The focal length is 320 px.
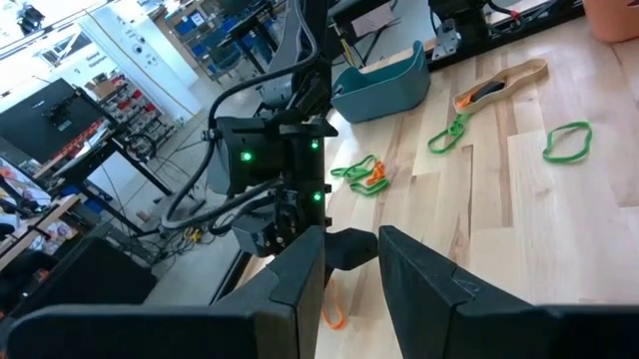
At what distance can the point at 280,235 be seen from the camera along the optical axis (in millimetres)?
327

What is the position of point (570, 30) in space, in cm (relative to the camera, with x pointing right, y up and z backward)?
(41.3, 25.3, -53.2)

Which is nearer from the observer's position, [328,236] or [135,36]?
[328,236]

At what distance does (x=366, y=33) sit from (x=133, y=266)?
3.325m

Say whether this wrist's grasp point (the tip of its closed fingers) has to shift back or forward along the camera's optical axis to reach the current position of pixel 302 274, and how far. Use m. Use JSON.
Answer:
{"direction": "back", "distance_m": 0.039}

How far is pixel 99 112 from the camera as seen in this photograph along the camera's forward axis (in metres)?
2.879

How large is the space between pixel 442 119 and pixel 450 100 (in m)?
0.055

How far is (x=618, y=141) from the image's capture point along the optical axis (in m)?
0.347

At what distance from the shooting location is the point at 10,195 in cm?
233.5

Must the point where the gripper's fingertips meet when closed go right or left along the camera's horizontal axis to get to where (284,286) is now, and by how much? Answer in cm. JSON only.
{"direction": "left", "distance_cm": 1.8}

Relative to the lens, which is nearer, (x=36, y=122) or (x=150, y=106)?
(x=36, y=122)

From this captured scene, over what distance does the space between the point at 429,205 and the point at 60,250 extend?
319.3 centimetres

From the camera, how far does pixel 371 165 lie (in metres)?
0.564

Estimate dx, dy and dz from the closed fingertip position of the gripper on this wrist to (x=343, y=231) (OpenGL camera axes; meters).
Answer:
(0.013, -0.035, -0.246)

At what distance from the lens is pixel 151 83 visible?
5268 mm

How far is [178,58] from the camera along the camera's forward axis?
5553mm

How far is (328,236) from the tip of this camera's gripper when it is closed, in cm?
24.0

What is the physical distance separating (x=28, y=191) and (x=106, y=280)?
0.958 metres

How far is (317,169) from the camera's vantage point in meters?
0.363

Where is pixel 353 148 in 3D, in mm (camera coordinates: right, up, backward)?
(62, 68, -640)

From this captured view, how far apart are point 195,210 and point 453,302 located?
10.843ft

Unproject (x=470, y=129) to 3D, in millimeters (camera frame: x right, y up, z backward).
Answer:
(227, 82, -493)

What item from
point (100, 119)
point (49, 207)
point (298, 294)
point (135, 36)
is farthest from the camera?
point (135, 36)

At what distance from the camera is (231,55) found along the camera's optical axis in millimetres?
5477

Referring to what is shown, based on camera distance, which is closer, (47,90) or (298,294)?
(298,294)

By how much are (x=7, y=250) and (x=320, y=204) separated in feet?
8.858

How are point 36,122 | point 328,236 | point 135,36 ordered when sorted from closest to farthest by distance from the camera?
point 328,236 < point 36,122 < point 135,36
